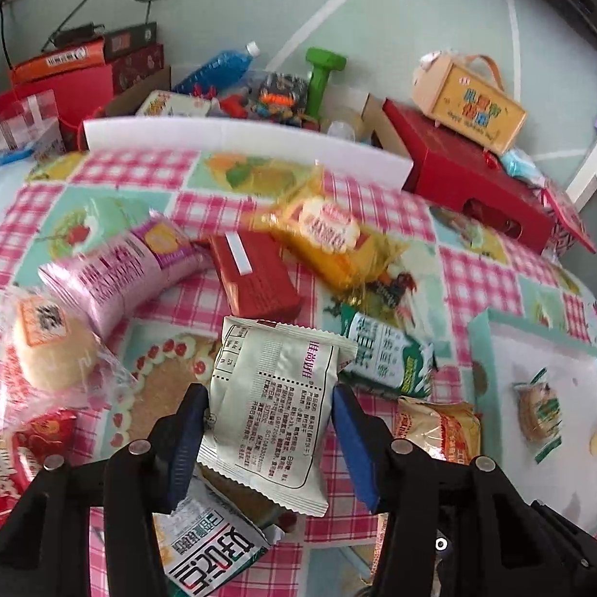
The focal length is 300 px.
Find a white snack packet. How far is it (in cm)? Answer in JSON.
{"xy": [273, 399], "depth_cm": 11.2}
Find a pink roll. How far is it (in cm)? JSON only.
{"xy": [119, 272], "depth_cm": 14.6}
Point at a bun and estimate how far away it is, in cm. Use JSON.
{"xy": [51, 341], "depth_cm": 12.1}
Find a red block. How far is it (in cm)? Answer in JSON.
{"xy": [254, 272], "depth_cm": 18.1}
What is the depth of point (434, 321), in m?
0.218
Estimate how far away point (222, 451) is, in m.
0.101
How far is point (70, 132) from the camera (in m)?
0.356
